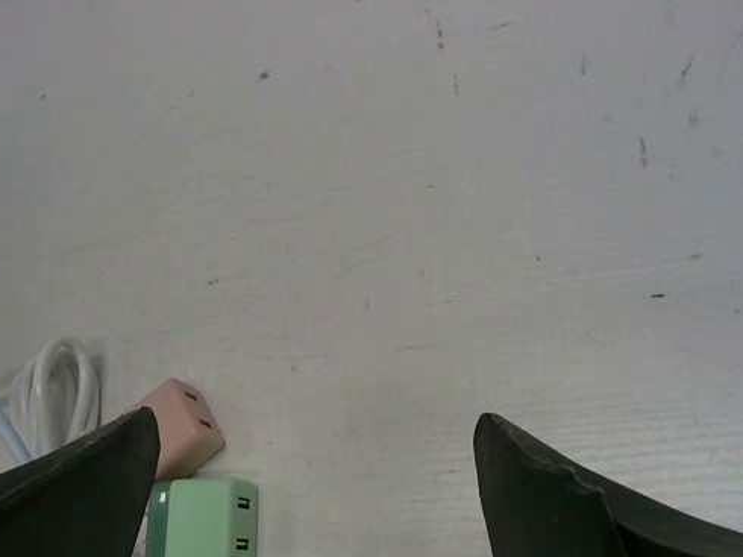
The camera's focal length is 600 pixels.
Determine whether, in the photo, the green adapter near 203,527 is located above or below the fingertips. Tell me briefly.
In the photo, the green adapter near 203,527 is below the fingertips.
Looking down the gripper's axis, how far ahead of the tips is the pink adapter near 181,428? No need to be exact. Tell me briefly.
That'd be 7 cm.
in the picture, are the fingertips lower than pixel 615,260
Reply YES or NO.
YES.
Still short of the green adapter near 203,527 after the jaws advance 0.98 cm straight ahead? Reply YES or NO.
YES
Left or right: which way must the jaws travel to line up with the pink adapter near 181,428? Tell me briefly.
Going by the photo, left.
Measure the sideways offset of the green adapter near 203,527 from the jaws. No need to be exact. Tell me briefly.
Best guess: 5 cm to the left.
